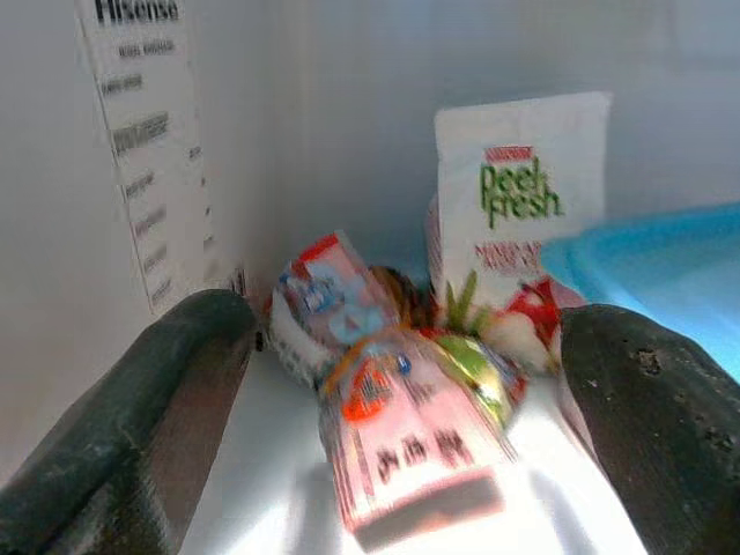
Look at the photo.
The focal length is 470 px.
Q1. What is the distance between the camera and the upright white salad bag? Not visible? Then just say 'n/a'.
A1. 0.182m

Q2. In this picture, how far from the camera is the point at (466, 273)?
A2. 0.189m

